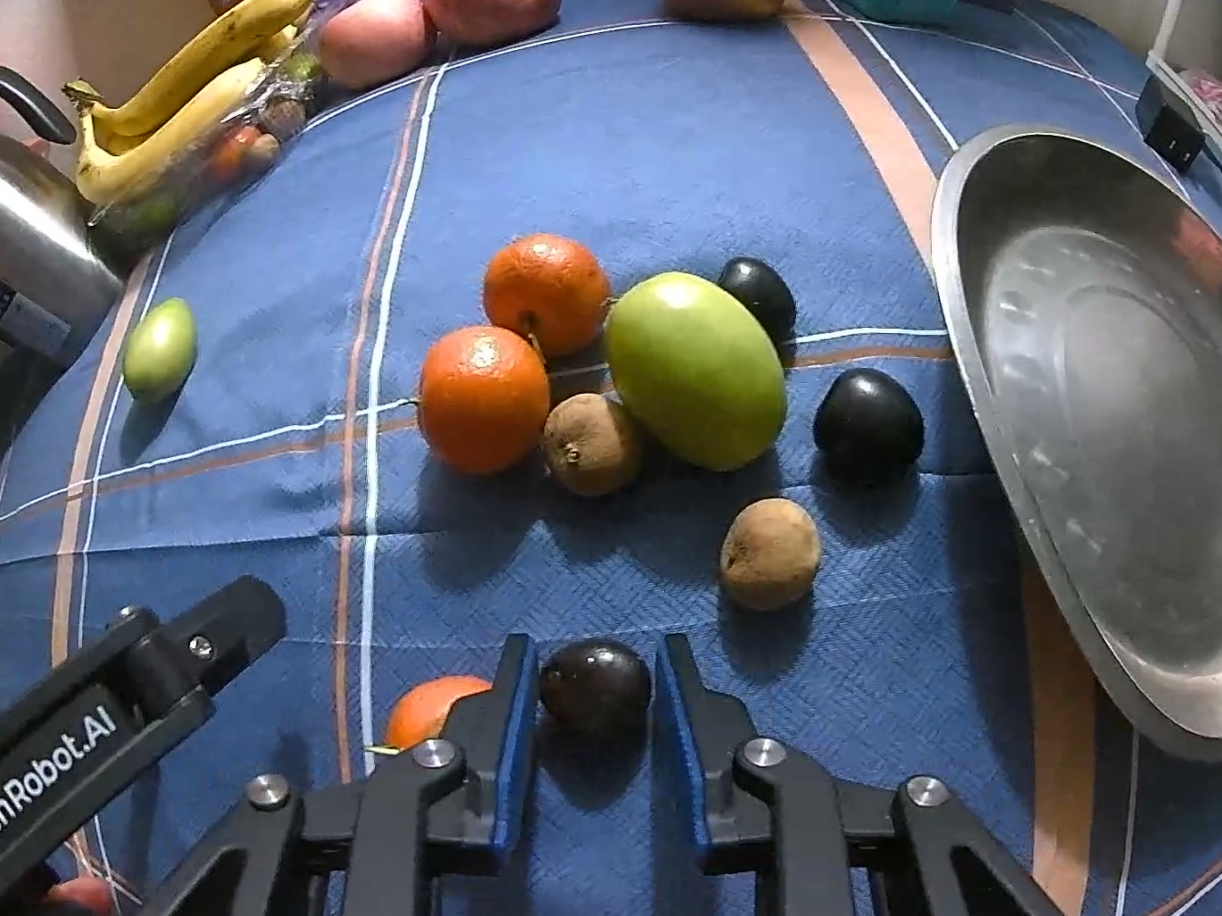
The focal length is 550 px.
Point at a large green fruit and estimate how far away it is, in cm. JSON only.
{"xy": [694, 365], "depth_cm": 11.8}
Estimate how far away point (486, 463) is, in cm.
14.0
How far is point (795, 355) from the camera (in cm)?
14.9
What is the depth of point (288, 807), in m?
0.062
